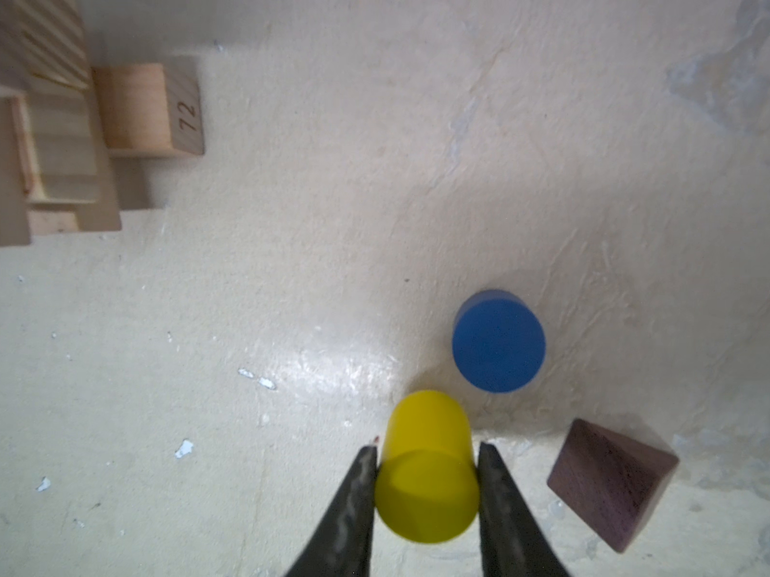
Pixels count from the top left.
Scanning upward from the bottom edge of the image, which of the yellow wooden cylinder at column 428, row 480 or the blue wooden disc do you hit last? The blue wooden disc.
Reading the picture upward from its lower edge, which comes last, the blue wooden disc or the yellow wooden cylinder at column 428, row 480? The blue wooden disc.
